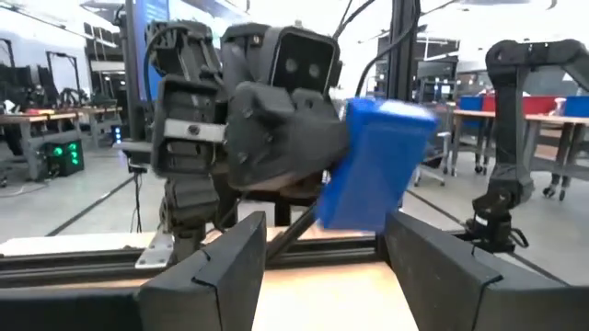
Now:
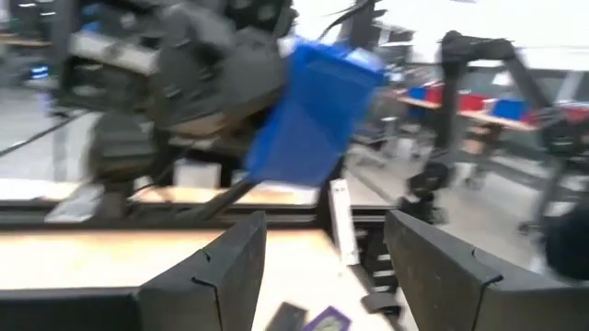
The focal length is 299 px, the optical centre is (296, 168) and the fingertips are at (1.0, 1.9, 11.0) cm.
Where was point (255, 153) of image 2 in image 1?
[324, 205]
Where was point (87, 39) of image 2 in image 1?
[173, 123]
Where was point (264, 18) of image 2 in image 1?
[313, 76]
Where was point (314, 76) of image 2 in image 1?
[374, 134]
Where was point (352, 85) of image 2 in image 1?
[411, 137]
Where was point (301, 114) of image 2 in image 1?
[364, 166]
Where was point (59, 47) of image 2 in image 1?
[156, 134]
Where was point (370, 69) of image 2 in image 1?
[426, 122]
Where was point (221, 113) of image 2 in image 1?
[290, 173]
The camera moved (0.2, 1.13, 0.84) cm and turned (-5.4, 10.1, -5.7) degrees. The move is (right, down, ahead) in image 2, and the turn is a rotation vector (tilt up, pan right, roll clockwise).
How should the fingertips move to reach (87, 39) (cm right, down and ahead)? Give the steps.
Same point in image 1: (173, 123)
Lens distortion: small
Without the rotation = (173, 123) rotated by (5.4, -10.1, 5.7) degrees = (110, 71)
Disparity in y = 71 - 39 = 32 px
Pixels from centre = 71 - 168 = -97 px
Depth = (focal length * move down - pixels from centre * move ahead) / disparity = (299 * 1.13 - (-97) * 0.84) / 32 = (337.87 - (-81.48)) / 32 = 419.35 / 32 = 13.1 cm
Right of the camera ~ -9.3 cm
Down from the camera ~ -5.7 cm
From the fingertips = (right, down, depth) - fingertips = (-9.3, -5.7, 13.1) - (1.0, 1.9, 11.0) = (-10.3, -7.6, 2.1) cm
Between the fingers? no
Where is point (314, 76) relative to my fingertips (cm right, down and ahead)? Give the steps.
Same point in image 1: (374, 134)
Lens distortion: small
Without the rotation = (374, 134) rotated by (5.4, -10.1, 5.7) degrees = (325, 112)
Disparity in y = 112 - 76 = 36 px
Pixels from centre = 112 - 168 = -56 px
Depth = (focal length * move down - pixels from centre * move ahead) / disparity = (299 * 1.13 - (-56) * 0.84) / 36 = (337.87 - (-47.04)) / 36 = 384.91 / 36 = 10.7 cm
Right of the camera = (x - centre x) * depth / focal length = (314 - 296) * 10.7 / 299 = 0.6 cm
Down from the camera = (y - centre y) * depth / focal length = (76 - 168) * 10.7 / 299 = -3.3 cm
From the fingertips = (right, down, depth) - fingertips = (0.6, -3.3, 10.7) - (1.0, 1.9, 11.0) = (-0.4, -5.2, -0.3) cm
Between the fingers? no
